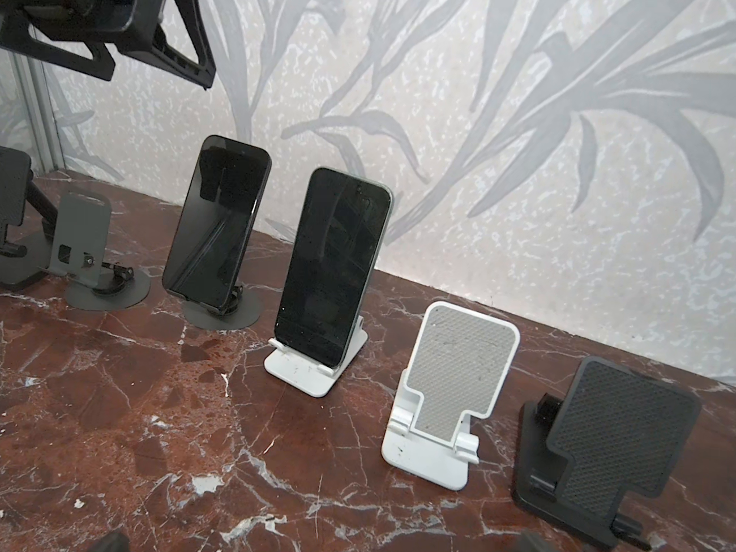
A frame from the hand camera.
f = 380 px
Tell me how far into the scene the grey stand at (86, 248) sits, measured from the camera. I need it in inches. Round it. Approximately 14 inches.
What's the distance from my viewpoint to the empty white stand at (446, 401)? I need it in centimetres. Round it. The empty white stand at (446, 401) sits about 29 centimetres away.
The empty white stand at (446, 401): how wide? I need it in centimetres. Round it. Just about 7 centimetres.
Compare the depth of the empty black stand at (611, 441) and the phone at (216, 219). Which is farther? The phone lies farther out.
